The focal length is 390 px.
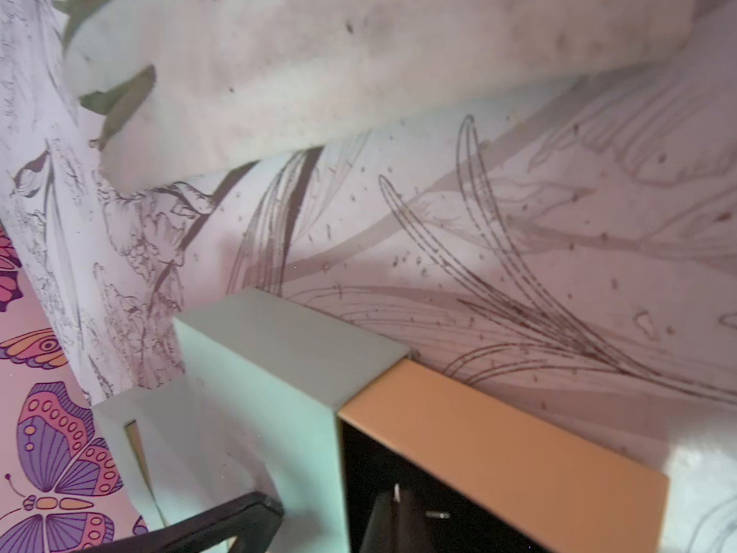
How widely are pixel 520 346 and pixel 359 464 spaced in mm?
54

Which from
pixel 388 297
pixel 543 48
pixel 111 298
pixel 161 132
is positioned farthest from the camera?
pixel 111 298

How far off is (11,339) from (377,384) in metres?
0.726

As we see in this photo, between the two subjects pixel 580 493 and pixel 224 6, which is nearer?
pixel 580 493

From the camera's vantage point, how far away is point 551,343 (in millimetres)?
94

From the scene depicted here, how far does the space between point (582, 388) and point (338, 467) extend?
0.220 ft

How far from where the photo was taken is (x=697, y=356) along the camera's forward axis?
7.4 cm

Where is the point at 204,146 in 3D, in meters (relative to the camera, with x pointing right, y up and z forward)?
(-0.063, 0.047, 0.161)

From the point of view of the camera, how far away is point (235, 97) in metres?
0.131

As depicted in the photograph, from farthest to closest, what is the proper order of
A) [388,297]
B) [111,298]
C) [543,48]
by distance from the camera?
1. [111,298]
2. [388,297]
3. [543,48]

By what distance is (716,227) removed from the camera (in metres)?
0.067

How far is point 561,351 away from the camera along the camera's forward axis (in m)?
0.092

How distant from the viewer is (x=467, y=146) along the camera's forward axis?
9.5 centimetres

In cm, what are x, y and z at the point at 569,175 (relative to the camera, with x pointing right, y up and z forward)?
(4.3, 2.0, 8.1)

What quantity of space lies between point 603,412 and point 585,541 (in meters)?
0.029

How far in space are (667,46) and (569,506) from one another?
0.081m

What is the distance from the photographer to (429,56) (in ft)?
0.271

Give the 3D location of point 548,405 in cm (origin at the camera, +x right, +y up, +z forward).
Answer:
(4.7, -3.1, 9.8)

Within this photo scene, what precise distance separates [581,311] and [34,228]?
21.60 inches

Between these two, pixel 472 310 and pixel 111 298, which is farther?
pixel 111 298

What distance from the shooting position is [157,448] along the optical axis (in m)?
0.230

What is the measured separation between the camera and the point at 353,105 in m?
0.100

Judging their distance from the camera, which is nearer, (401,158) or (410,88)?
(410,88)
